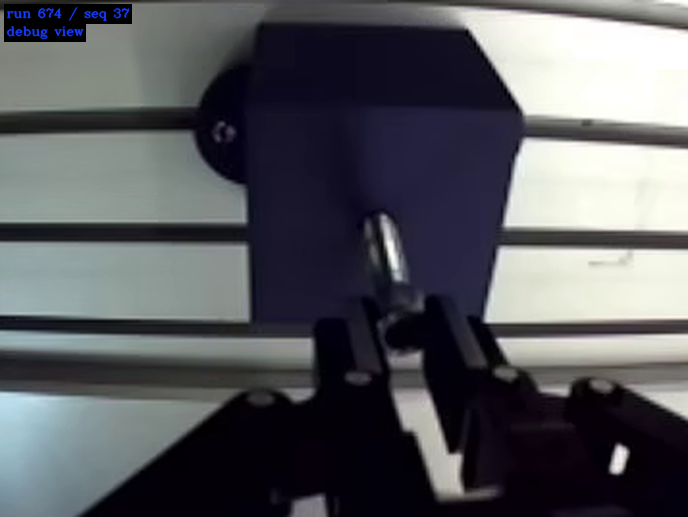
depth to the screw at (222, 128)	25.3cm
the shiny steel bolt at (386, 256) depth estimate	19.4cm
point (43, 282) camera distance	30.1cm
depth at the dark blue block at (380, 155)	19.8cm
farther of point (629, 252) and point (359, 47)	Point (629, 252)
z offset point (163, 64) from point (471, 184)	4.5cm
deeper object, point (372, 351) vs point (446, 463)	Point (446, 463)
